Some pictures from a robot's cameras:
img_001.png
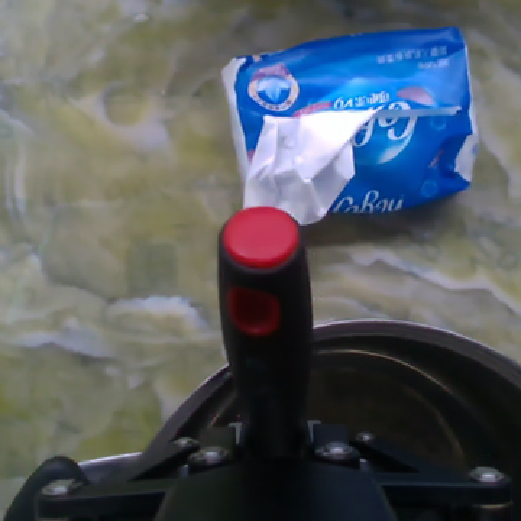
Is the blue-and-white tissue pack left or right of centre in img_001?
Right
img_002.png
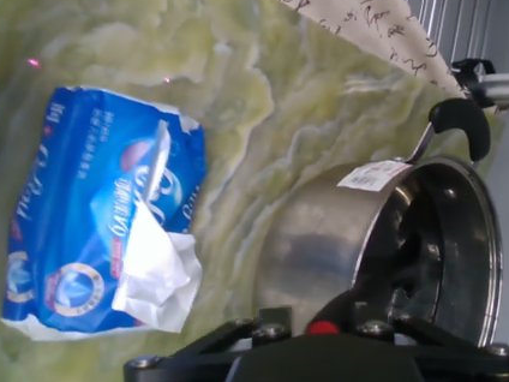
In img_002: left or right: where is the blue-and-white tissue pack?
Left
